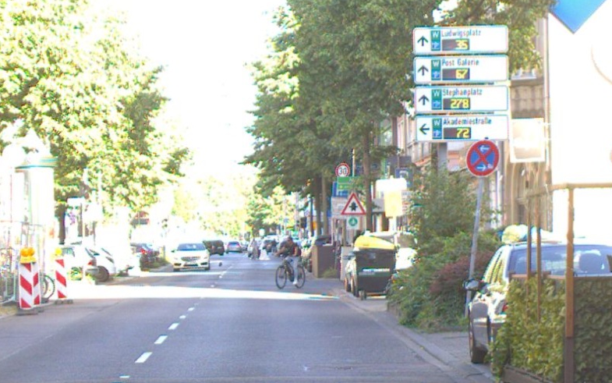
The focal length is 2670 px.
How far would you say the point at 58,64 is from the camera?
67.7m

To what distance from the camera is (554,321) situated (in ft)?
80.1

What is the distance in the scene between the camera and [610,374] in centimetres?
2168

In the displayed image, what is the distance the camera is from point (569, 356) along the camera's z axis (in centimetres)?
2289
